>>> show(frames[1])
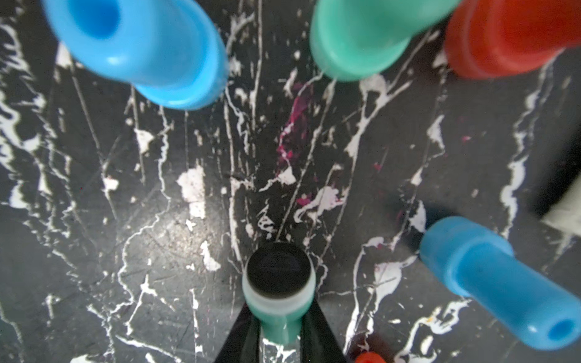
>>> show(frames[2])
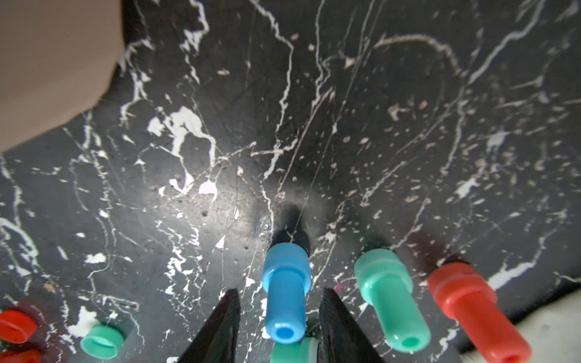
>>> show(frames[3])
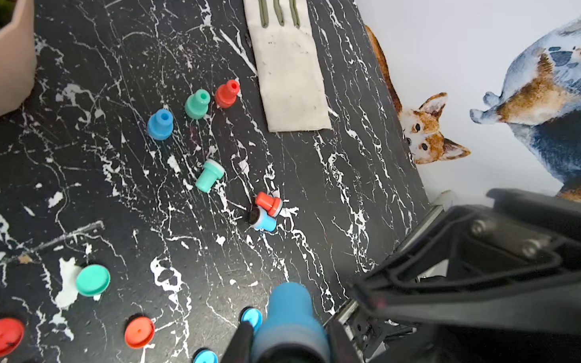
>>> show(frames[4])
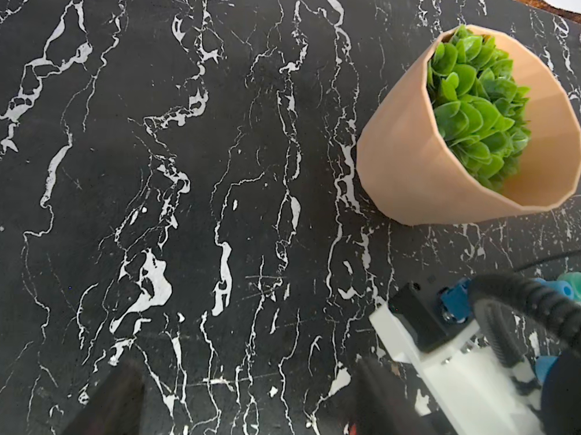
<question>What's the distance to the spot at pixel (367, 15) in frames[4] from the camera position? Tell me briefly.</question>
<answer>About 42.4 centimetres from the camera.</answer>
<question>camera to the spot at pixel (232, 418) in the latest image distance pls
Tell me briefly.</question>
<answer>Looks like 28.7 centimetres.</answer>
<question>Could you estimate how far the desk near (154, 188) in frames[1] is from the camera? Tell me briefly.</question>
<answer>Estimated at 7.7 centimetres.</answer>
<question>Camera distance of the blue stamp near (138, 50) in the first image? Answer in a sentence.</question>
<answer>It's 3.3 centimetres away.</answer>
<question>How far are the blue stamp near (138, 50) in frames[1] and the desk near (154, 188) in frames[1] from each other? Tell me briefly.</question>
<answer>Around 5.6 centimetres, point to point.</answer>
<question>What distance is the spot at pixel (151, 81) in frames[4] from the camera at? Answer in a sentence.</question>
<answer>The camera is 31.5 centimetres from the spot at pixel (151, 81) in frames[4].</answer>
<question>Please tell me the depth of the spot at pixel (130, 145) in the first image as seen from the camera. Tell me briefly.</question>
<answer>7.2 centimetres.</answer>
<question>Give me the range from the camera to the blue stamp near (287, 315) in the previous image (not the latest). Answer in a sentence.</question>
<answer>Its depth is about 9.1 centimetres.</answer>
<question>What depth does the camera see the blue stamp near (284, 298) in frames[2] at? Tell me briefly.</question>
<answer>Depth: 8.8 centimetres.</answer>
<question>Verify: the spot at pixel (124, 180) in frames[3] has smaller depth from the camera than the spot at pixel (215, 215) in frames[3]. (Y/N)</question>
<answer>Y</answer>
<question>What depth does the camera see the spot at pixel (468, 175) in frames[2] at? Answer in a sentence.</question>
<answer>The spot at pixel (468, 175) in frames[2] sits about 9.4 centimetres away.</answer>
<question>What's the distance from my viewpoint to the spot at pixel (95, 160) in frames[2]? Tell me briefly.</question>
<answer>Close to 9.8 centimetres.</answer>
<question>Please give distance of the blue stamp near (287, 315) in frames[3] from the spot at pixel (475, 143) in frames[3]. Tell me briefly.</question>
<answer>Close to 61.9 centimetres.</answer>
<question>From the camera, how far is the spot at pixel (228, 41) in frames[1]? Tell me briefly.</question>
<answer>Close to 6.5 centimetres.</answer>
